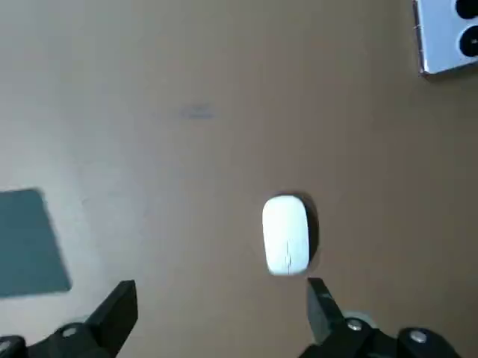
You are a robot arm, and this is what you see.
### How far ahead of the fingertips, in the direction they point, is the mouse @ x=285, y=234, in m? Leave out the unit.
0.223

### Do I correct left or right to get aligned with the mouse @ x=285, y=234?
right

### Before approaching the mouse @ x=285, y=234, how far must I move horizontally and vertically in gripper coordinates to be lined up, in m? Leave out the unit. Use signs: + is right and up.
[0.068, -0.043]

